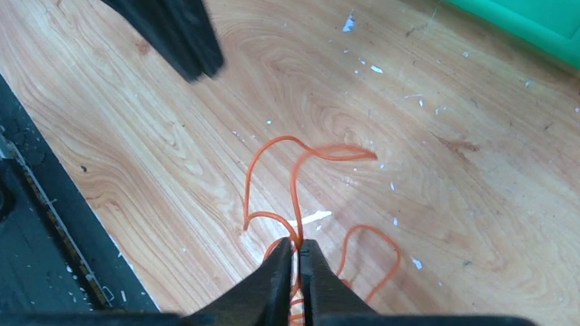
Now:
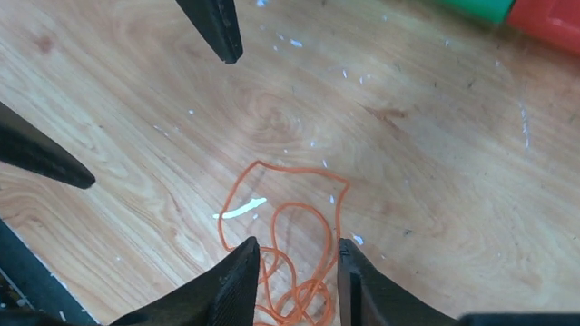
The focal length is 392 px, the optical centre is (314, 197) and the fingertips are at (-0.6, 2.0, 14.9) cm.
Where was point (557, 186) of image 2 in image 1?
out of view
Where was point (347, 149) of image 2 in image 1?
[415, 175]
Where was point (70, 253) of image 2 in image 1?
[140, 238]
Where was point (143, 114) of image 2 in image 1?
[224, 119]
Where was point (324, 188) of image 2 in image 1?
[389, 210]
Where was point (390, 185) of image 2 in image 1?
[455, 215]
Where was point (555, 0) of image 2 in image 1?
out of view
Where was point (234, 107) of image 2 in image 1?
[310, 122]
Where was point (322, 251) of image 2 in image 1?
[383, 271]
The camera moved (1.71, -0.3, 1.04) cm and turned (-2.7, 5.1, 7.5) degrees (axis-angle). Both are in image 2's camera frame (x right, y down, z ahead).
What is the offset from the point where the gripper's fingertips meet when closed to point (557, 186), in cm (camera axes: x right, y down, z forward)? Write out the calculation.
Same point in image 1: out of view, so can't triangulate
Depth by eye ≈ 19.1 cm
Right of the camera ≈ 12.0 cm
Down from the camera ≈ -0.5 cm
From the fingertips = (right, down, depth) - fingertips = (12.0, -0.5, 19.1) - (-0.6, 2.0, 14.9) = (12.6, -2.5, 4.2) cm
Between the fingers? no
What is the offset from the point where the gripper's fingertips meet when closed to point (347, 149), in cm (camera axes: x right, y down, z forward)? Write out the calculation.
Same point in image 1: (415, 175)
Lens distortion: small
Corrected for the turn = (415, 175) rotated by (2.7, -5.1, -7.5) degrees = (374, 146)
Shift in x = 374 - 347 = 27 px
Pixels from centre = 374 - 314 = 60 px
Depth = (focal length × move right - pixels from centre × move ahead) / shift = (392 × 1.71 - 60 × 1.04) / 27 = (670.32 - 62.4) / 27 = 607.92 / 27 = 22.5 cm
Right of the camera = (x - centre x) × depth / focal length = (347 - 314) × 22.5 / 392 = 1.9 cm
Down from the camera = (y - centre y) × depth / focal length = (149 - 197) × 22.5 / 392 = -2.8 cm
From the fingertips = (right, down, depth) - fingertips = (1.9, -2.8, 22.5) - (-0.6, 2.0, 14.9) = (2.5, -4.8, 7.6) cm
Between the fingers? no
